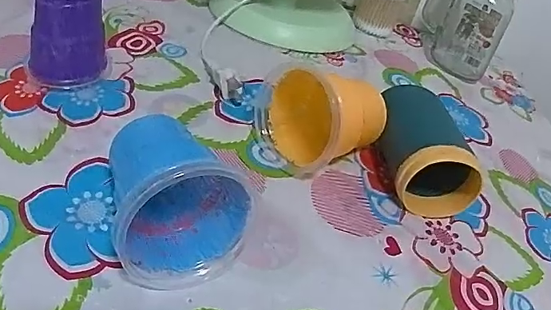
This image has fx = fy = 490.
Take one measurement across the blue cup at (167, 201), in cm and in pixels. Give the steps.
Actual span ≈ 7.2 cm
Endpoints: (113, 204), (252, 198)
Apparent span = √((252 − 113)² + (204 − 198)²) = 139 px
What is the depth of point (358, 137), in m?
0.342
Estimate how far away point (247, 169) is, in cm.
34.5
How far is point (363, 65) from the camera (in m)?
0.504
